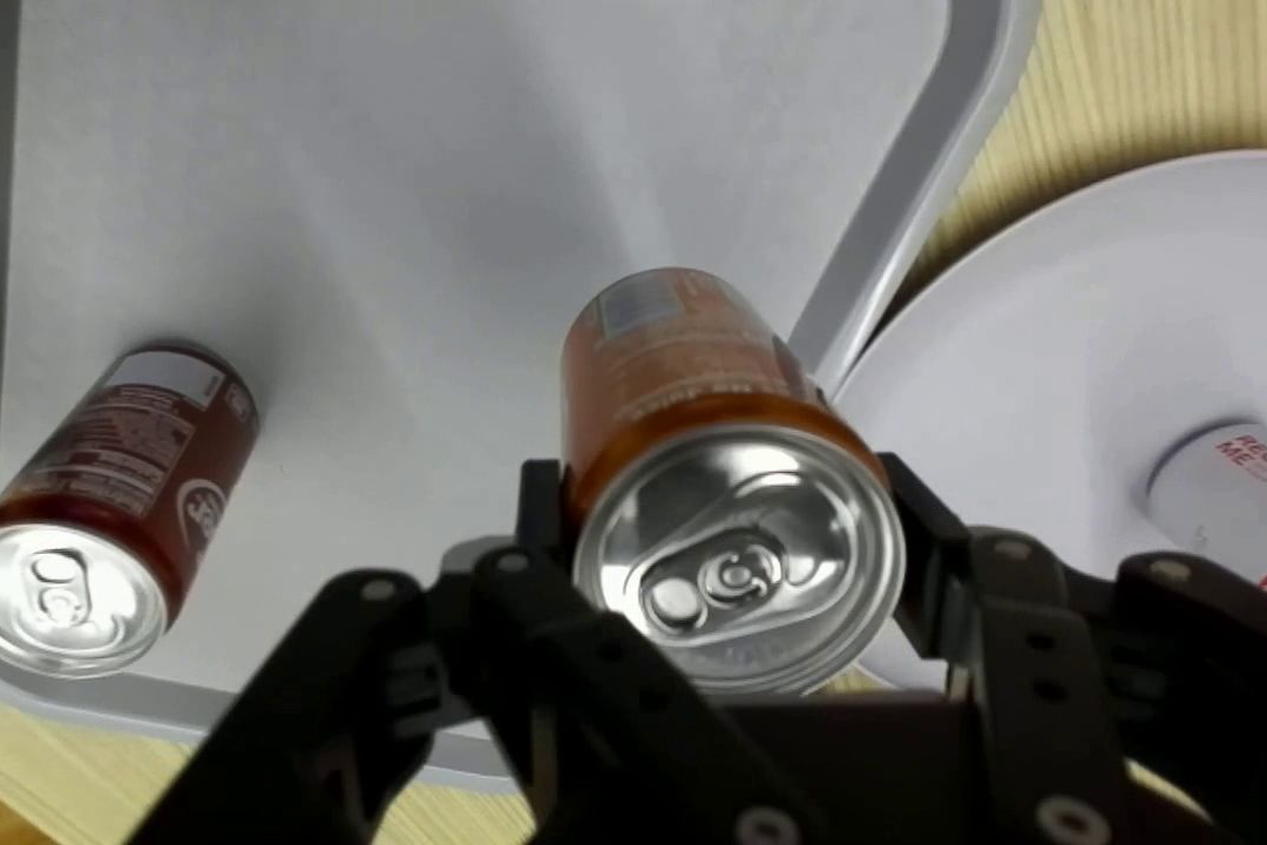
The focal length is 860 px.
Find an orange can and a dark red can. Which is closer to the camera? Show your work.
Orange can: pixel (681, 352), depth ≈ 16.1 cm
Dark red can: pixel (128, 452), depth ≈ 24.3 cm
Comparison: 16.1 < 24.3
Answer: orange can
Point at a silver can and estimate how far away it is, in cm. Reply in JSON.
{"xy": [1231, 487], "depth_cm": 32.3}
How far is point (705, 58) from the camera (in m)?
0.266
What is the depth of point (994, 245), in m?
0.291
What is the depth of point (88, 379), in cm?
30.9
